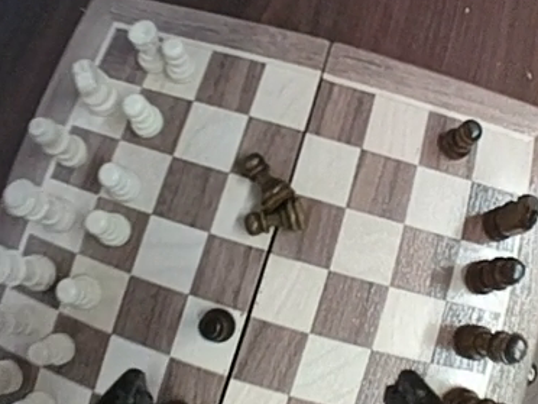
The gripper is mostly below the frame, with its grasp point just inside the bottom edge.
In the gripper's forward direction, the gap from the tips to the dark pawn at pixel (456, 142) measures 14.3 cm.
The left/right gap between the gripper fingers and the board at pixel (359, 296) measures 4.1 cm right.
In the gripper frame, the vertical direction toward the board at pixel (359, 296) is down.
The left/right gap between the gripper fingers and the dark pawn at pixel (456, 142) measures 9.0 cm right.
